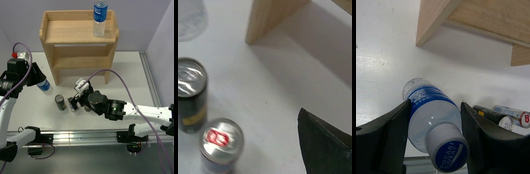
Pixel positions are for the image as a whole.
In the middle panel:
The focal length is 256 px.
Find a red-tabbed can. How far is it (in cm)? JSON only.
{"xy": [221, 148], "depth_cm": 27.9}
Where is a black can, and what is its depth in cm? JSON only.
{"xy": [184, 93], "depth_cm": 29.3}
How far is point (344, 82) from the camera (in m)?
0.487
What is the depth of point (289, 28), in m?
0.539
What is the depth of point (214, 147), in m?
0.279
